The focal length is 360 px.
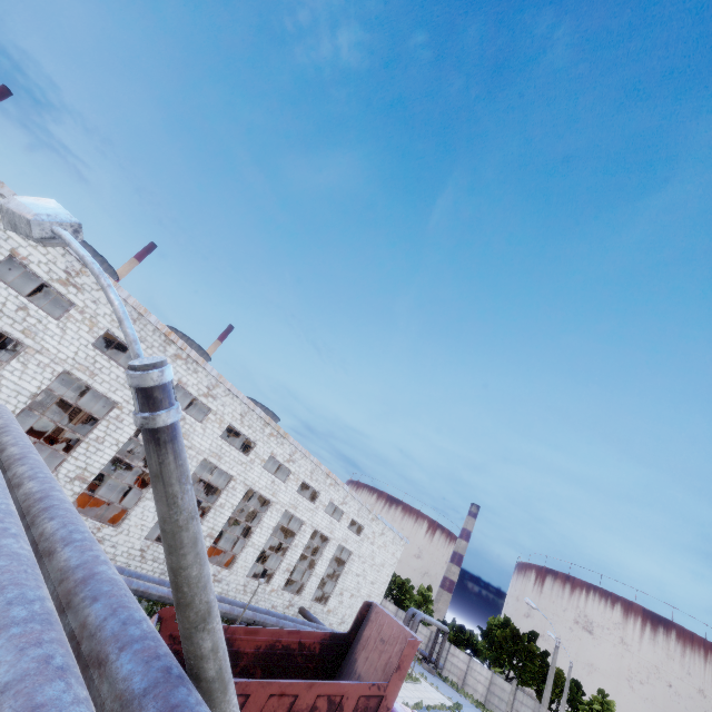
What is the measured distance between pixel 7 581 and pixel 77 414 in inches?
1456

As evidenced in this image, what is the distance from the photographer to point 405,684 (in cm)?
3225

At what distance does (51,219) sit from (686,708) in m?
130

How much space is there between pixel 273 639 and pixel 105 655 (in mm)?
10277

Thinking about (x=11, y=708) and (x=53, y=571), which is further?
(x=53, y=571)

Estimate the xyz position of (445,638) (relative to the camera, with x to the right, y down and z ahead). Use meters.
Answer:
(11.62, 36.59, 46.19)

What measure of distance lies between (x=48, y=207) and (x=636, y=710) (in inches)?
4935

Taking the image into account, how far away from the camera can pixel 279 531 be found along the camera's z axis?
1639 inches

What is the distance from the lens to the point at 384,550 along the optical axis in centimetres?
4012

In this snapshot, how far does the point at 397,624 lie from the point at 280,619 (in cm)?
1764

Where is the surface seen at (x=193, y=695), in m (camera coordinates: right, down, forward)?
(-1.22, 2.55, 2.67)

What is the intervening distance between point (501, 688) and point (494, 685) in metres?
0.79

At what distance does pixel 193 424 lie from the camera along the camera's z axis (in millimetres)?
21297

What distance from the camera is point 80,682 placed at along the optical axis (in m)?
2.18

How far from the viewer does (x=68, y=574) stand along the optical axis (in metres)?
3.73

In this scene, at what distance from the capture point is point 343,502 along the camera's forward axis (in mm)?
33312

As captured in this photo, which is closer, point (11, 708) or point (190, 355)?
point (11, 708)

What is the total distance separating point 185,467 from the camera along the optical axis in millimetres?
2559

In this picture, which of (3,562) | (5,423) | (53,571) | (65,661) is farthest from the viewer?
(5,423)

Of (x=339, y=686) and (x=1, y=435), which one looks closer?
(x=1, y=435)

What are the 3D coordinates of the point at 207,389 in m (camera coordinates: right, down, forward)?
(-9.07, 2.07, 21.73)

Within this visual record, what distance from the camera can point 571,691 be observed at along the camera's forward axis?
154ft

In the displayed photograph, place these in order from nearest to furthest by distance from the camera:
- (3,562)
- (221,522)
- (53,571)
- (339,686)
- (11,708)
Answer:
(11,708), (3,562), (53,571), (339,686), (221,522)
